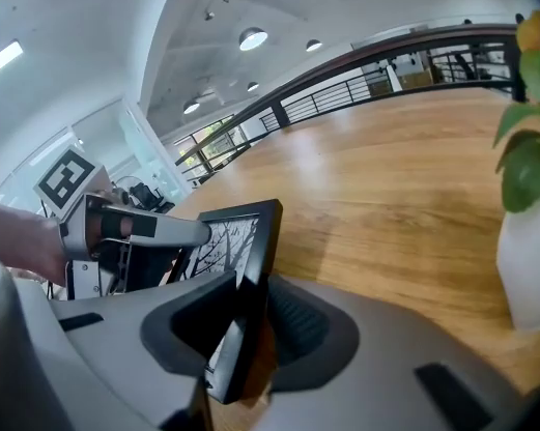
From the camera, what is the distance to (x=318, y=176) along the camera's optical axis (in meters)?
0.23

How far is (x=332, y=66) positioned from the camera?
50.2 cm

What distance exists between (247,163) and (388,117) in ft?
1.37

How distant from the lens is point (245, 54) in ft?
10.25

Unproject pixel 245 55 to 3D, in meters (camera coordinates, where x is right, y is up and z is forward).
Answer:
(-0.598, 4.659, 3.170)

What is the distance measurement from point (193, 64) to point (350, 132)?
181.64 inches

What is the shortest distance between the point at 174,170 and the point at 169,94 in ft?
9.71

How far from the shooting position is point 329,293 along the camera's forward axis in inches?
3.23

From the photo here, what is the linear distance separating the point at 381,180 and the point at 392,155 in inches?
2.54

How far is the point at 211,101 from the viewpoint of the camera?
3.88 m

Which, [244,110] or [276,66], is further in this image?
[276,66]

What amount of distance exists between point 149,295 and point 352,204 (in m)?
0.18

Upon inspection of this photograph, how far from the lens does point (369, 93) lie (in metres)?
3.54

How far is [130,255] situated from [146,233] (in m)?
0.06

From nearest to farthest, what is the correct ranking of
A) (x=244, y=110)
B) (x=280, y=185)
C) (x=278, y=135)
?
(x=280, y=185)
(x=278, y=135)
(x=244, y=110)

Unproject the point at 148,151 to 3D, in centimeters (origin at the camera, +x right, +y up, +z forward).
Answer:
(-196.4, 101.0, 196.4)

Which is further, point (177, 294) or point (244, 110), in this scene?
point (244, 110)

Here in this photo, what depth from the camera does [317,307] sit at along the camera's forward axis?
0.07 m

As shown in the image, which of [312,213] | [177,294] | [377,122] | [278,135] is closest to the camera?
[177,294]

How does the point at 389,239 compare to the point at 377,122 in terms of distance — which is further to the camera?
the point at 377,122

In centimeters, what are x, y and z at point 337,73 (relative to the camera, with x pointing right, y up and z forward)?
(32.8, 63.0, 52.1)

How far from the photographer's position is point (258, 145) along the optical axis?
0.65 metres

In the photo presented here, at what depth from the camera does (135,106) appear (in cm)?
145.2
